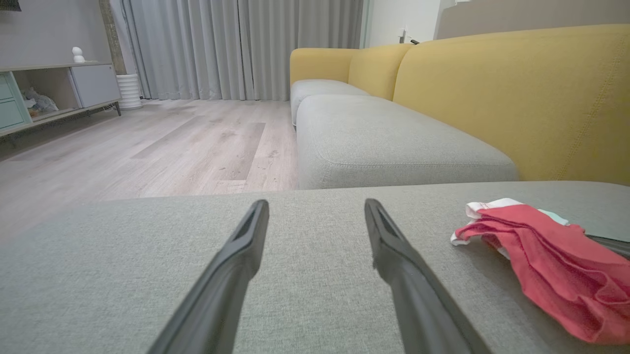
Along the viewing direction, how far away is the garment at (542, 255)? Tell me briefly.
From where the picture was taken, the garment at (542, 255) is about 6.6 in away.
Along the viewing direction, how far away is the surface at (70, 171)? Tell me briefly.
From where the picture was taken, the surface at (70, 171) is about 47.2 in away.
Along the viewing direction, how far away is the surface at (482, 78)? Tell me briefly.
From where the picture was taken, the surface at (482, 78) is about 31.2 in away.
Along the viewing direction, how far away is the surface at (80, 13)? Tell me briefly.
From where the picture was taken, the surface at (80, 13) is about 84.1 in away.
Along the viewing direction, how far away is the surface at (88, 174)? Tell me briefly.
From where the picture was taken, the surface at (88, 174) is about 46.4 in away.
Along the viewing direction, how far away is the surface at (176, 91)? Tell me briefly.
From where the picture was taken, the surface at (176, 91) is about 127.6 in away.
